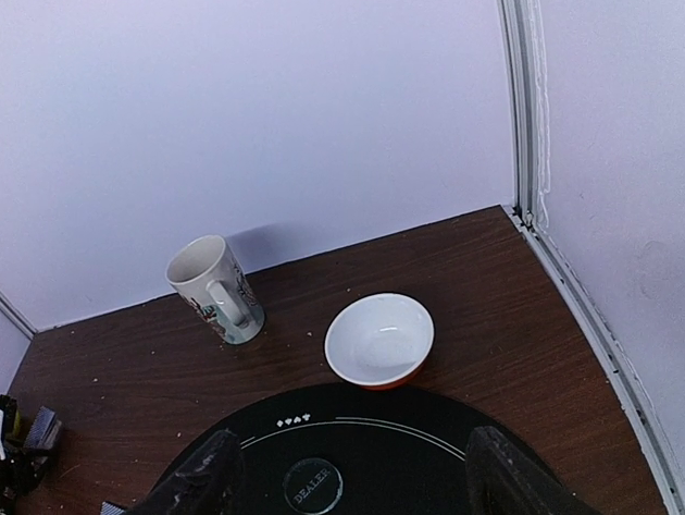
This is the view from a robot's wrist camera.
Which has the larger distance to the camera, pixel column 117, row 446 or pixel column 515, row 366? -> pixel column 117, row 446
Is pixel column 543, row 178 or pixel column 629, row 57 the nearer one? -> pixel column 629, row 57
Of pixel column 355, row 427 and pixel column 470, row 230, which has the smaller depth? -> pixel column 355, row 427
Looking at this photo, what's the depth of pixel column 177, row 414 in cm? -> 43.8 cm
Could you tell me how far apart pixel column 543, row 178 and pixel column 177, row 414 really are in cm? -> 62.7 cm
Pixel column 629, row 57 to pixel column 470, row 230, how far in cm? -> 34.9 cm
